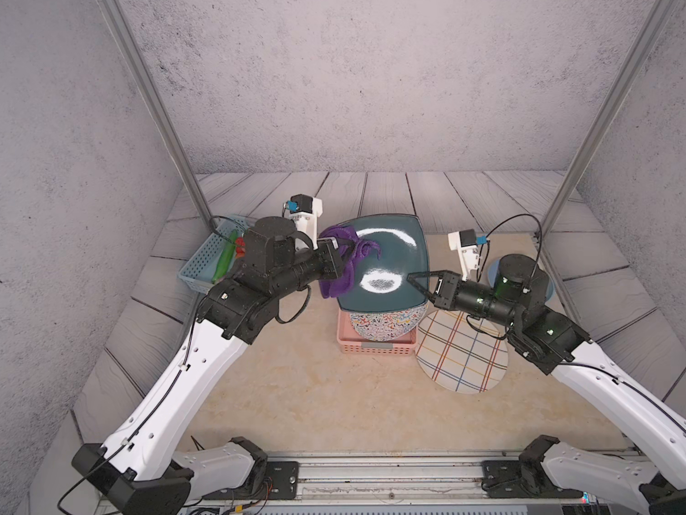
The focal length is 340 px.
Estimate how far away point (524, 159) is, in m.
1.050
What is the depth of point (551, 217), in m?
1.189
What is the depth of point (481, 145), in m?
1.013
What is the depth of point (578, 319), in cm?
106.4
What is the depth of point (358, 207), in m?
1.183
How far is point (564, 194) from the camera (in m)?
1.109
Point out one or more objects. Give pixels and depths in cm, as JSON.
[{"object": "pink perforated plastic basket", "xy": [349, 339], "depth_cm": 97.0}]
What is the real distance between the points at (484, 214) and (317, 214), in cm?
82.1
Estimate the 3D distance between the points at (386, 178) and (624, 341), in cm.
79.8
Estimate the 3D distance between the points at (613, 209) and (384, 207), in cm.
65.4
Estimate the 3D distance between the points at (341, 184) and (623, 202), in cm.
78.4
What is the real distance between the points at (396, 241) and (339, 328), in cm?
34.6
